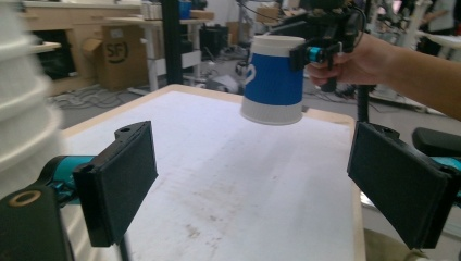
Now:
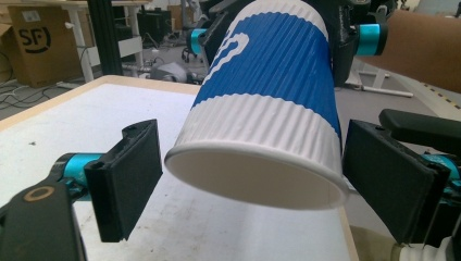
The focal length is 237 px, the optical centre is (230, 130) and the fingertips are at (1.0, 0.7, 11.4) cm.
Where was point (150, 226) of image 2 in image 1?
[202, 194]
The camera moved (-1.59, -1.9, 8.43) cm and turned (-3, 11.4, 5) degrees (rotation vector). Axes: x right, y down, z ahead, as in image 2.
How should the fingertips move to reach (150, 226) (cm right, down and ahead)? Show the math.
In image 1: (202, 194)
Lens distortion: small
With the camera's turn undone = (202, 194) rotated by (3, -11.4, -5) degrees = (159, 188)
Shift in y = 188 − 226 = -38 px
Pixels from centre = 188 − 130 = 58 px
Depth = (focal length × move down − pixels from centre × move ahead) ÷ shift = (237 × (-1.9) − 58 × 8.43) ÷ (-38) = (-450.3 − 488.94) ÷ (-38) = -939.24 ÷ (-38) = 24.7 cm
Right of the camera ≈ -8.4 cm
Down from the camera ≈ 10.2 cm
Offset = (right, down, depth) − fingertips = (-8.4, 10.2, 24.7) − (1.0, 0.7, 11.4) = (-9.4, 9.5, 13.3) cm
Between the fingers? no
